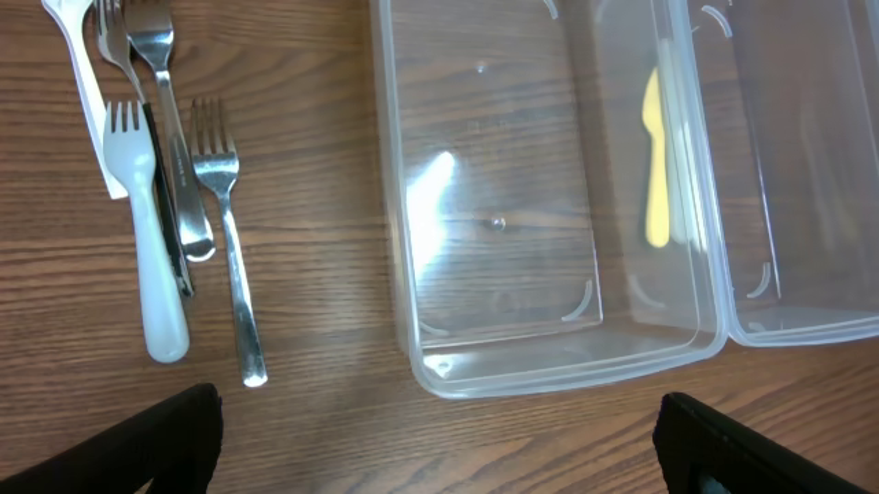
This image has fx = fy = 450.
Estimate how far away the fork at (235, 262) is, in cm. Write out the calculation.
True size ~ 18.1 cm
Endpoints: (203, 101), (260, 384)
Size in the image = sqrt((260 - 203)**2 + (384 - 101)**2) = 289 px
Distance from the camera = focal length * true size / size in the image = 450 * 18.1 / 289 = 28.2 cm
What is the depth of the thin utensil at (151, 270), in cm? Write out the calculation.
True size ~ 15.8 cm
Endpoints: (120, 103), (169, 363)
Size in the image = sqrt((169 - 120)**2 + (363 - 103)**2) = 265 px
Distance from the camera = focal length * true size / size in the image = 450 * 15.8 / 265 = 26.8 cm
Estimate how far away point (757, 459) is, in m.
0.066
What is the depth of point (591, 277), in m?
0.344
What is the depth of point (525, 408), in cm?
31.6
